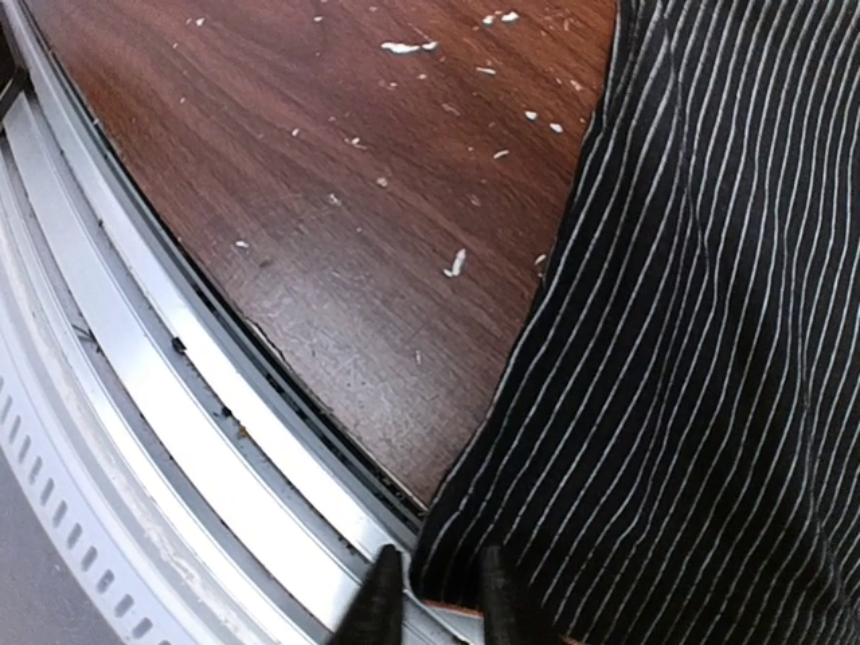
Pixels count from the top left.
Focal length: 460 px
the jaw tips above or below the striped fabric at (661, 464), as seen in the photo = Below.
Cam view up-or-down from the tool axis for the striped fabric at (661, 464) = Up.
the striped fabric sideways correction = Right 6 centimetres.
